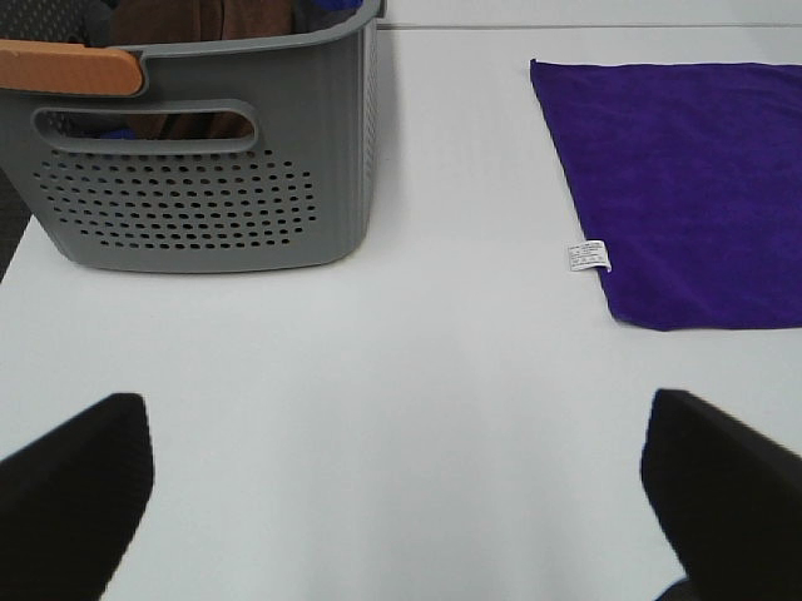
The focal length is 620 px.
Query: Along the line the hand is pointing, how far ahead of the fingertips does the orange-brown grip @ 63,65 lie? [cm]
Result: Close to 21.4 centimeters.
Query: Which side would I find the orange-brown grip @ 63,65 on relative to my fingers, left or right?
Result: Easy: left.
